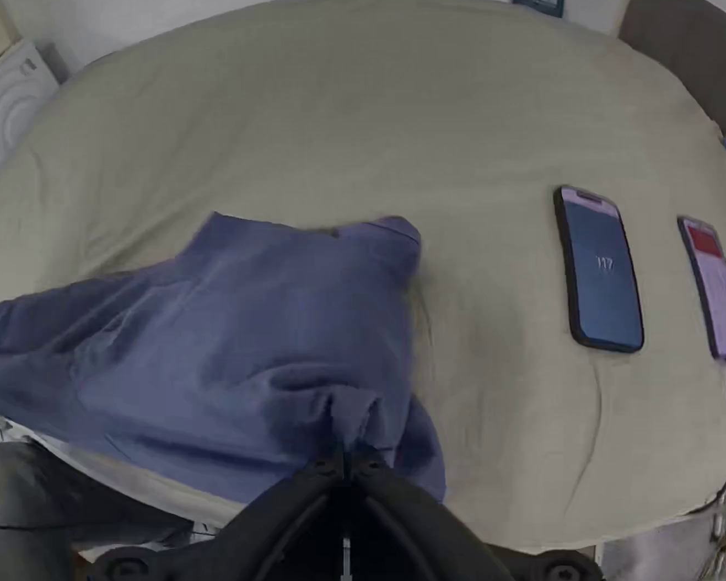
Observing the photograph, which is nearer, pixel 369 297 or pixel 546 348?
pixel 369 297

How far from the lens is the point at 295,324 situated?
0.442ft

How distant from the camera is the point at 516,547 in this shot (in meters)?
0.135

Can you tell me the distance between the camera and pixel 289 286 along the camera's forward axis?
0.481 ft

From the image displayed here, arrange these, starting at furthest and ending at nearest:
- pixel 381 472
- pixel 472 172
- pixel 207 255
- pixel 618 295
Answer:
pixel 472 172, pixel 618 295, pixel 207 255, pixel 381 472

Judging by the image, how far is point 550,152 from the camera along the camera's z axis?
26.6 cm

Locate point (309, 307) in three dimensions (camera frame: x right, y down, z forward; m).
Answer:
(-0.024, 0.008, 0.139)

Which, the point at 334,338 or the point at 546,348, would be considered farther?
the point at 546,348

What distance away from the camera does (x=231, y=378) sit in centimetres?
12.7

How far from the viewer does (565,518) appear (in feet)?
0.455

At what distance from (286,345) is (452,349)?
4.35 inches

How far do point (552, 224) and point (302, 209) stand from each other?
8.19 inches

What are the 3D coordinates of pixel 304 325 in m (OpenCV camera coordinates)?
(-0.026, 0.015, 0.134)

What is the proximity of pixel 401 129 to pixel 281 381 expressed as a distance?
264mm

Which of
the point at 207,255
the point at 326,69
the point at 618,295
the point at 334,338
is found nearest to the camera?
the point at 334,338

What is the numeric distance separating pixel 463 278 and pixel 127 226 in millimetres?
315

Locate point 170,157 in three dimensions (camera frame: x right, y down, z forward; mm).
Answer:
(-217, -156, 294)

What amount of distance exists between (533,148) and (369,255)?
234 mm

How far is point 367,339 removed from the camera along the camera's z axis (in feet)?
0.447

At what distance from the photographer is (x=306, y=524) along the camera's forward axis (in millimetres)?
62

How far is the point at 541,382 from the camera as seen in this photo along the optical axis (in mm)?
179

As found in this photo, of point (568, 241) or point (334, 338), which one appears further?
point (568, 241)

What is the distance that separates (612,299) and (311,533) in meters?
0.251
